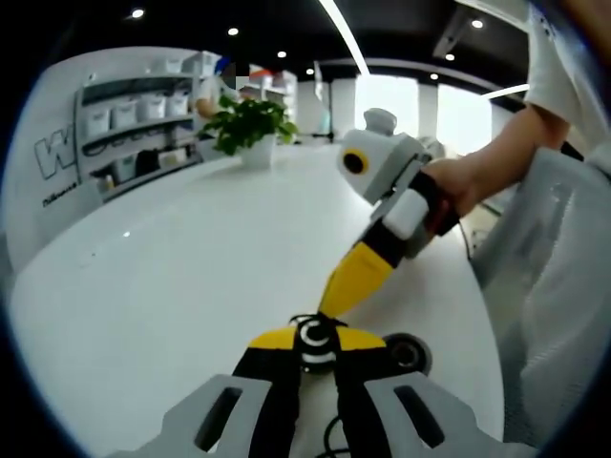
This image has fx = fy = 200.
Q: Depth of pixel x=165, y=323 from the viewer (centimeters)?
A: 13.4 centimetres
Q: Which one is closer up, pixel x=367, y=262 or pixel x=264, y=360?
A: pixel x=264, y=360
Q: Check: pixel x=412, y=114 nearer than 300 centimetres to camera?
A: no
Q: At what distance from the camera does pixel x=376, y=326 appear (centimeters)?
A: 14.3 centimetres
Q: Please identify which of pixel x=443, y=260 and pixel x=362, y=290 is nearest the camera.
A: pixel x=362, y=290
